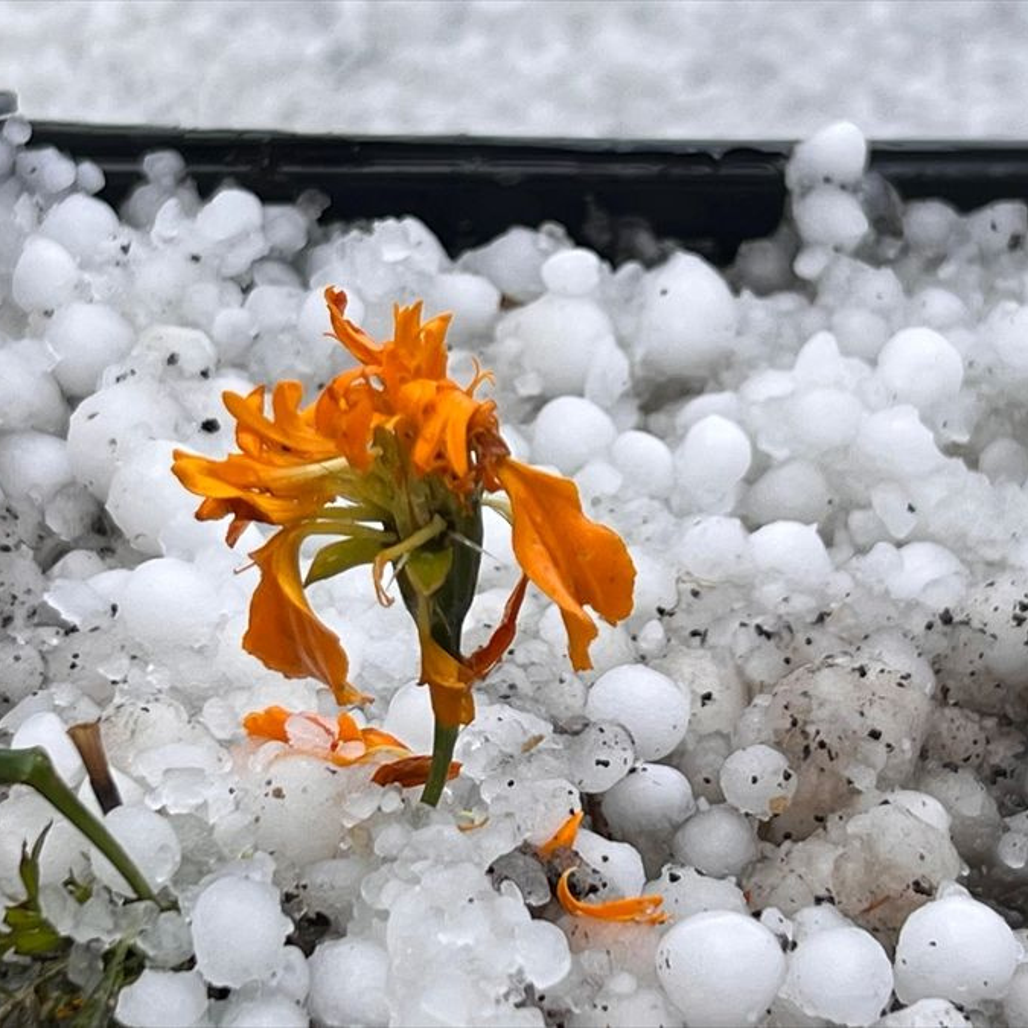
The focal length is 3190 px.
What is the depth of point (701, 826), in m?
0.332
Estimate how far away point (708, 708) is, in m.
0.342
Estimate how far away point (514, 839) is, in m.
0.304
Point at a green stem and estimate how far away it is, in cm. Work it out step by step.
Position in the image: (86, 821)
Edges: (22, 751), (156, 902)
Size in pixels = √((156 − 22)² + (902 − 751)²) = 202 px
True size ≈ 1.8 cm
Depth = focal length × true size ÷ size in pixels = 3190 × 1.8 ÷ 202 = 28.4 cm
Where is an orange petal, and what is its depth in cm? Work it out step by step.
Position in the image: (567, 555)
Edges: (518, 462), (590, 666)
Size in pixels = √((590 − 518)² + (666 − 462)²) = 216 px
True size ≈ 1.8 cm
Depth = focal length × true size ÷ size in pixels = 3190 × 1.8 ÷ 216 = 26.6 cm
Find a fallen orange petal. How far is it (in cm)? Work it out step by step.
Position in the image: (611, 906)
Edges: (553, 893), (670, 919)
Size in pixels = √((670 − 553)² + (919 − 893)²) = 120 px
True size ≈ 1.2 cm
Depth = focal length × true size ÷ size in pixels = 3190 × 1.2 ÷ 120 = 31.9 cm
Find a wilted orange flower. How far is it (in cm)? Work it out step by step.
Position in the image: (399, 509)
Edges: (224, 402), (619, 619)
Size in pixels = √((619 − 224)² + (619 − 402)²) = 451 px
True size ≈ 3.8 cm
Depth = focal length × true size ÷ size in pixels = 3190 × 3.8 ÷ 451 = 26.9 cm
